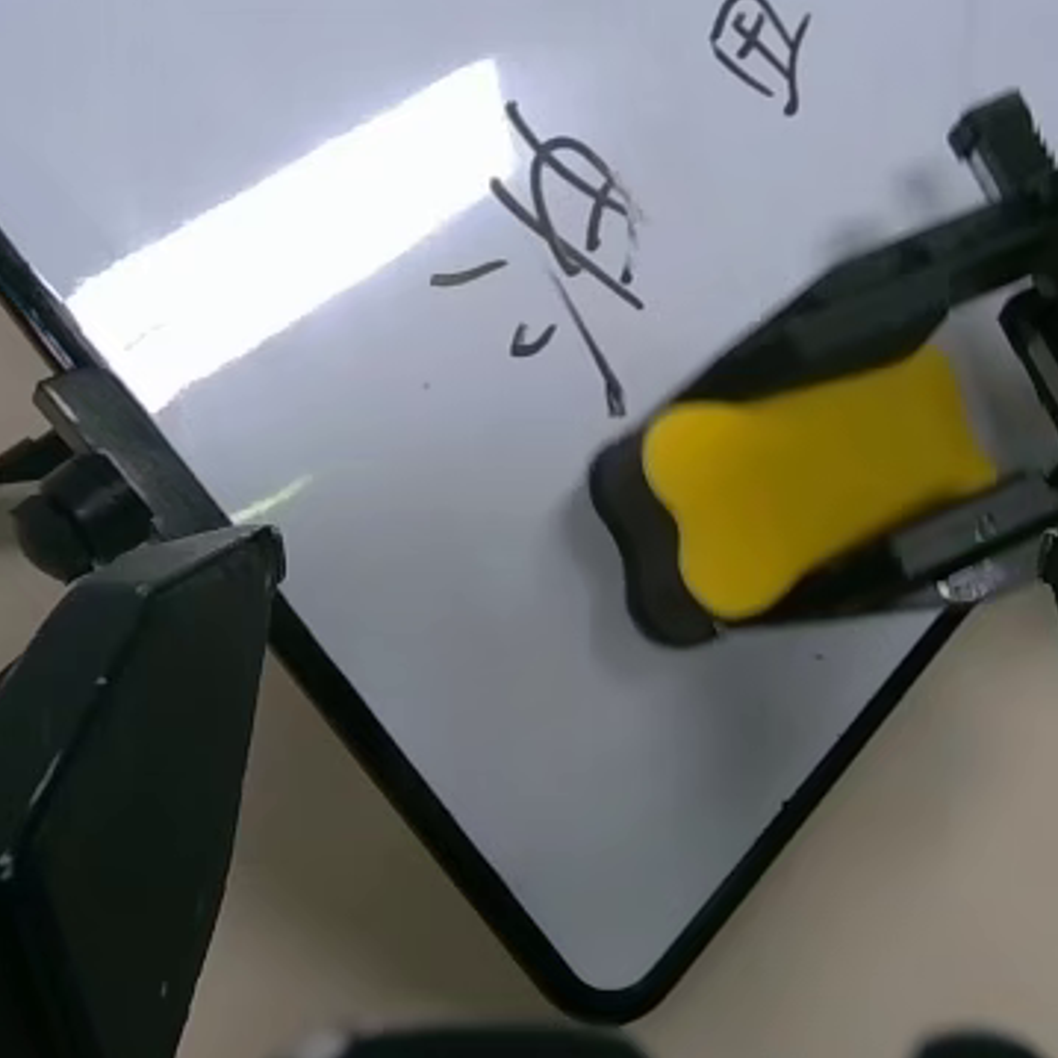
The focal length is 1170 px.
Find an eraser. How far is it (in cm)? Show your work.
Pixel: (808, 478)
Opposite edges: (614, 539), (984, 451)
Apparent size = sqrt((984 - 614)^2 + (539 - 451)^2) = 380 px
Actual size ≈ 6.0 cm
Depth = focal length * actual size / apparent size = 1170 * 6.0 / 380 = 18.5 cm
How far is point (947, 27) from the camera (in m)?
0.241
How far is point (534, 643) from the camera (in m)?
0.170
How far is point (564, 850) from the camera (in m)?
0.167
